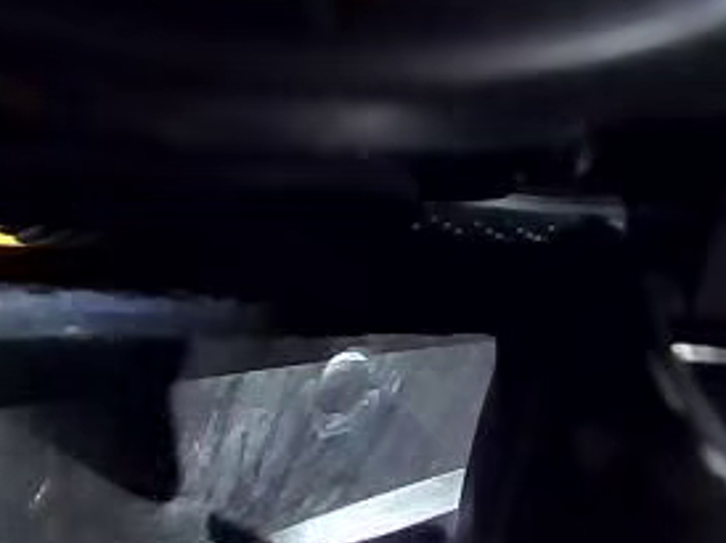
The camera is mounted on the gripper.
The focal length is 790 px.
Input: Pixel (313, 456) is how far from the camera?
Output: The camera is 8.9 cm from pixel (313, 456).
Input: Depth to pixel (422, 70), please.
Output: Around 4.7 cm.
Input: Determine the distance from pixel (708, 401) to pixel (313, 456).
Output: Estimated: 4.8 cm.
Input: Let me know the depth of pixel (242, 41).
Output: Approximately 4.7 cm.
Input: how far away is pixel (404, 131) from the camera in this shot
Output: About 5.0 cm.
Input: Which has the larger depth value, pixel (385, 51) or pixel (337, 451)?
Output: Pixel (337, 451).
